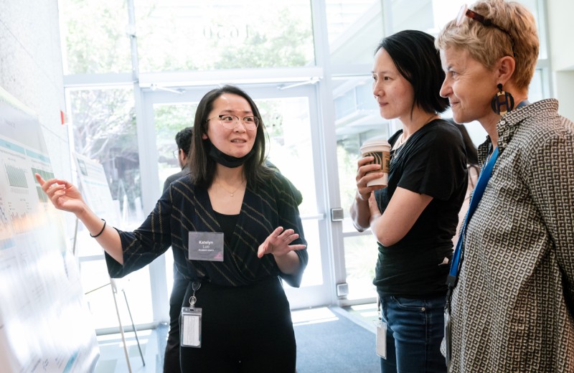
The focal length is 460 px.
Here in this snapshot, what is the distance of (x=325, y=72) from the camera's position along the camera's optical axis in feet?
17.1

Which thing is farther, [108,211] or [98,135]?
[98,135]

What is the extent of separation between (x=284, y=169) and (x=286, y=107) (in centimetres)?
72

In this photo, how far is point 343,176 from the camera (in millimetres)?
5309

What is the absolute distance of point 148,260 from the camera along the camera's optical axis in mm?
1698

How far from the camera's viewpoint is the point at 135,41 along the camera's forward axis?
4.82 m

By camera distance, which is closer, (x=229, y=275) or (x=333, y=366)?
(x=229, y=275)

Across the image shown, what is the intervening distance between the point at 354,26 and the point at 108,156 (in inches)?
122

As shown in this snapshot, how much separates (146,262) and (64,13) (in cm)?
412

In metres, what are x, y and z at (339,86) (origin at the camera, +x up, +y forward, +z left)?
(1.16, 5.34, -0.60)

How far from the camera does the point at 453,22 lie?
1.13 meters

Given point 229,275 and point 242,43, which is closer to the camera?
point 229,275

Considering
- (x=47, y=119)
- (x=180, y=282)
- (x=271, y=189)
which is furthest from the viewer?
(x=47, y=119)

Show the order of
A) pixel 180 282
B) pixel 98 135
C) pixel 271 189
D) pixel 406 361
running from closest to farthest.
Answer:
pixel 406 361 < pixel 271 189 < pixel 180 282 < pixel 98 135

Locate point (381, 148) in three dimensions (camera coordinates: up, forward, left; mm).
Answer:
(118, 1412, -289)

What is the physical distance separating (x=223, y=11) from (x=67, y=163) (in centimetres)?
236

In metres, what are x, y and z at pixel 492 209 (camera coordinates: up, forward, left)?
(-0.05, 0.98, -0.44)

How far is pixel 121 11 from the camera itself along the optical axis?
485 cm

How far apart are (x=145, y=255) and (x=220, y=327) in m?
0.39

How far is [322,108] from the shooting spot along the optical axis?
523 centimetres

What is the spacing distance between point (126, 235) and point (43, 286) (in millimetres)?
341

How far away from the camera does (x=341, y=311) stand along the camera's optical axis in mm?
5074

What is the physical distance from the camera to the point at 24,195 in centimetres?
132
